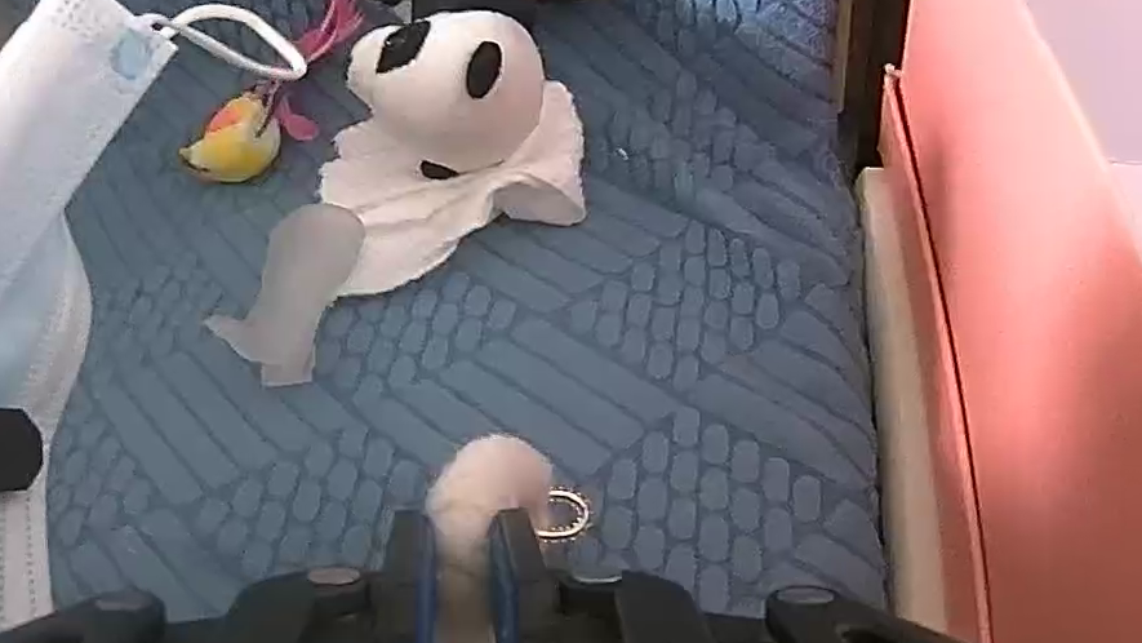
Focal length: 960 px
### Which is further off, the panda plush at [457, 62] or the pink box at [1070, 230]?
panda plush

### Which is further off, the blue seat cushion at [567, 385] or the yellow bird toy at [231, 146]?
yellow bird toy

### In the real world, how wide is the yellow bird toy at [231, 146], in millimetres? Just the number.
38

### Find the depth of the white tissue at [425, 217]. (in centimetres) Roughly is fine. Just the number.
32

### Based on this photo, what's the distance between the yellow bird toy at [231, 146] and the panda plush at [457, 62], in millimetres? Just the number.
113

